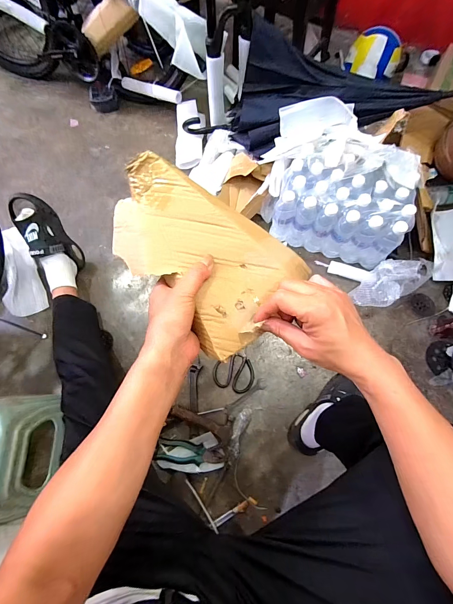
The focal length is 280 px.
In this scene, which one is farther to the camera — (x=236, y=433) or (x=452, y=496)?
(x=236, y=433)

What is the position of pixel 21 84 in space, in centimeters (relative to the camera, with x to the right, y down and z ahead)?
(-90.7, -96.2, 126.0)

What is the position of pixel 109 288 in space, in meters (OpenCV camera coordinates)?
(-0.388, -0.044, 0.943)

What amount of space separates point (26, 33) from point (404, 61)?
5.257 ft

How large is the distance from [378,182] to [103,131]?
41.65 inches

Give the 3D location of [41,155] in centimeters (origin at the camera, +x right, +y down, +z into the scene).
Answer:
(-73.6, -58.3, 113.3)

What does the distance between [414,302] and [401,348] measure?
0.161m

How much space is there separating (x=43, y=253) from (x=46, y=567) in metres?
0.765

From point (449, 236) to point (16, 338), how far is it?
4.739 feet

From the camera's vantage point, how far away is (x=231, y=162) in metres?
1.011

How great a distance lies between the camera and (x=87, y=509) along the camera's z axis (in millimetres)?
264

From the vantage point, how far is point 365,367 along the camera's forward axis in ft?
0.940

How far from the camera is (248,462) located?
769 millimetres

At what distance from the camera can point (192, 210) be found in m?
0.372

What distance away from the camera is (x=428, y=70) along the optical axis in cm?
124.2

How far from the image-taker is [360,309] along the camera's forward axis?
915 millimetres

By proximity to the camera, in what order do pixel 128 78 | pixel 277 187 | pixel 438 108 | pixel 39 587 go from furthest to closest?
pixel 128 78 → pixel 438 108 → pixel 277 187 → pixel 39 587

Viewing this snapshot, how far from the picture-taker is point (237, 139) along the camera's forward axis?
102.1cm

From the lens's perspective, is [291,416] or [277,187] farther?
[277,187]

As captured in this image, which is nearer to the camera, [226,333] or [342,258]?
[226,333]

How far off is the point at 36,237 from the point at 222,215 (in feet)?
2.238

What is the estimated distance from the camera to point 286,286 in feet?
1.034

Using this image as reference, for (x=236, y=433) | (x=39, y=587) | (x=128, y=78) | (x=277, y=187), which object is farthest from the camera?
(x=128, y=78)
